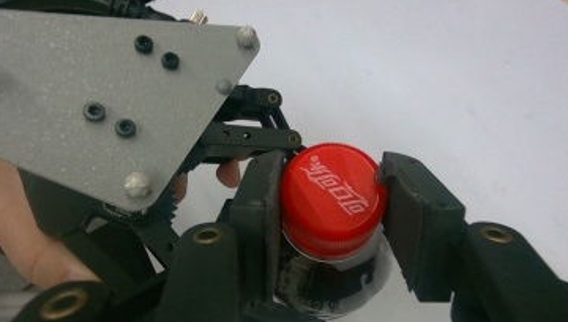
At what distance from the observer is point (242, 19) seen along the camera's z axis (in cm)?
39.6

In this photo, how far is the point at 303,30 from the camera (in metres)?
0.377

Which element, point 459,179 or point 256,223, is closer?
point 256,223

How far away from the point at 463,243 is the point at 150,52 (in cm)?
8.7

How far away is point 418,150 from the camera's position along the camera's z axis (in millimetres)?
303

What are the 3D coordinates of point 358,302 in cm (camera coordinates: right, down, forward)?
(2.9, 5.5, 13.2)

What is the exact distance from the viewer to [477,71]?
32.8 centimetres

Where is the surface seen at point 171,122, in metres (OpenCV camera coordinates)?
(-0.029, -0.010, 0.090)

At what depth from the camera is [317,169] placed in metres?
0.101

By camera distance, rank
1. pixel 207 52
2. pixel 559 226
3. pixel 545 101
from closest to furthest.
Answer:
1. pixel 207 52
2. pixel 559 226
3. pixel 545 101

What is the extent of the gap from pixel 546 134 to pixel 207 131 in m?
0.303

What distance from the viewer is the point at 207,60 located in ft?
0.315

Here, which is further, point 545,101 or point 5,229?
point 545,101

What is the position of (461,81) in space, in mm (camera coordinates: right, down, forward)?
(174, -78, 326)

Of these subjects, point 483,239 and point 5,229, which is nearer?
point 483,239

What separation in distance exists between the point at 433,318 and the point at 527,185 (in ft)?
0.453

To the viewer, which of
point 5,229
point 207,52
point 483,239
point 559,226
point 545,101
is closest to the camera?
point 483,239

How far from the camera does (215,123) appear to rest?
6.16 inches

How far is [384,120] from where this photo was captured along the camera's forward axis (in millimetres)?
320

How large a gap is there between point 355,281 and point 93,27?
114 millimetres

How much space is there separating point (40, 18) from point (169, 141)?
0.039 metres

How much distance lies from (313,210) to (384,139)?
231 mm

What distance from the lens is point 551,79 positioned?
0.314 metres
